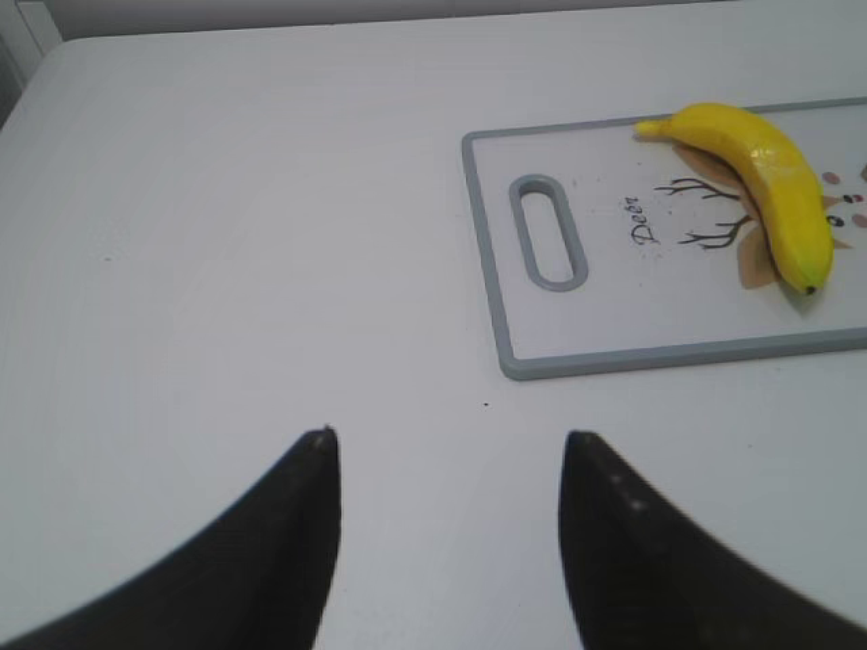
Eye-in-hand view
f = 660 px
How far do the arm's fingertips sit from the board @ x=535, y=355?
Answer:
279 mm
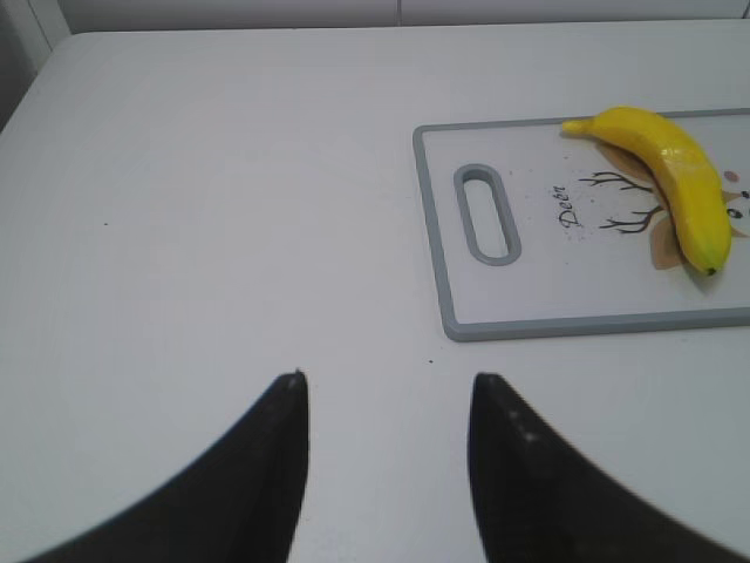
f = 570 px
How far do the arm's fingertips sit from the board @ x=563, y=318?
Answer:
304 mm
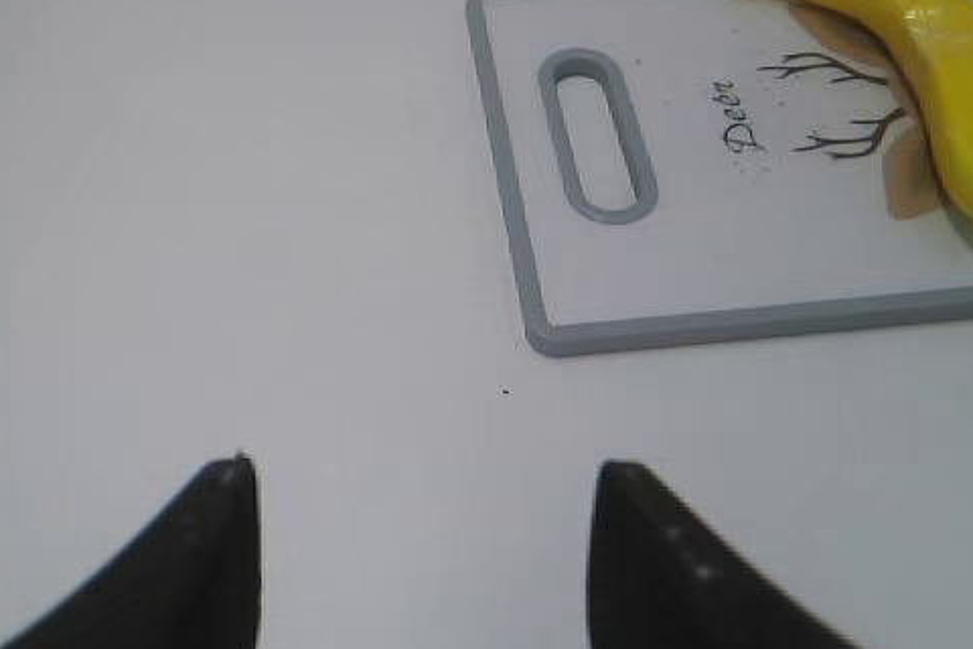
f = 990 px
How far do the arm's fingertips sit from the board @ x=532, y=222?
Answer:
318 mm
